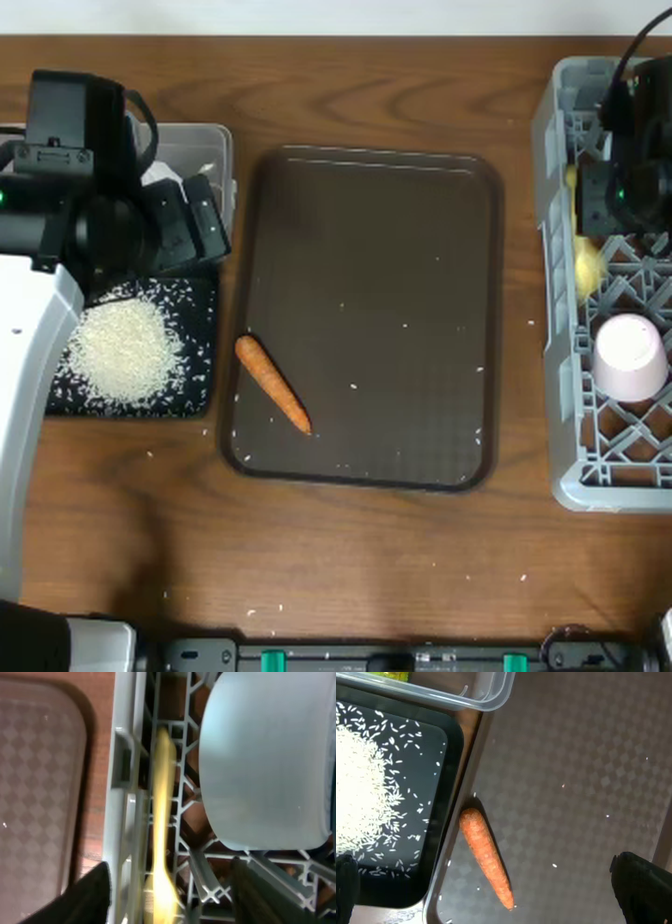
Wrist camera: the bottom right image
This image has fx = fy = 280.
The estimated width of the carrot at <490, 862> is 2.2 centimetres.
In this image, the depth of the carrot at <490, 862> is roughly 30.0 centimetres.
